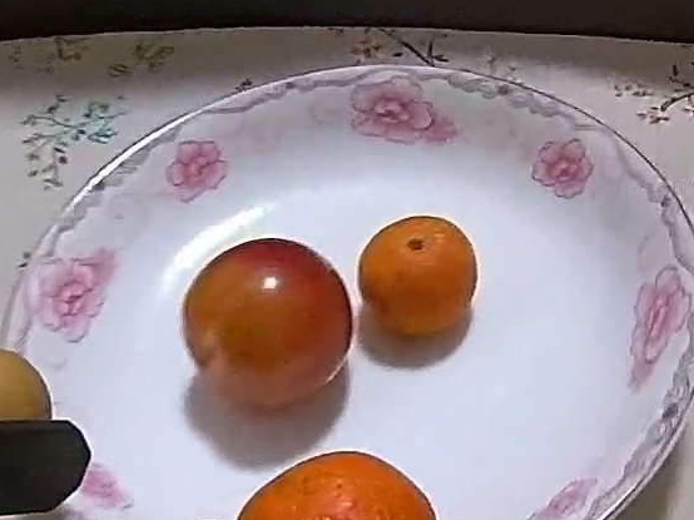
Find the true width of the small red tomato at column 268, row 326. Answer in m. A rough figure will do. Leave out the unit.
0.04

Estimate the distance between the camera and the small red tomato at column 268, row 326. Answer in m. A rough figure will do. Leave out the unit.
0.21

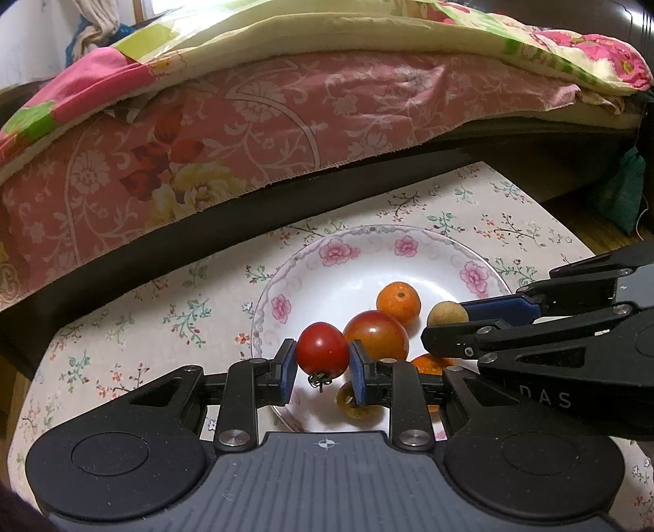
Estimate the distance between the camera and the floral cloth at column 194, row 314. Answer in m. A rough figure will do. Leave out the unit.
0.23

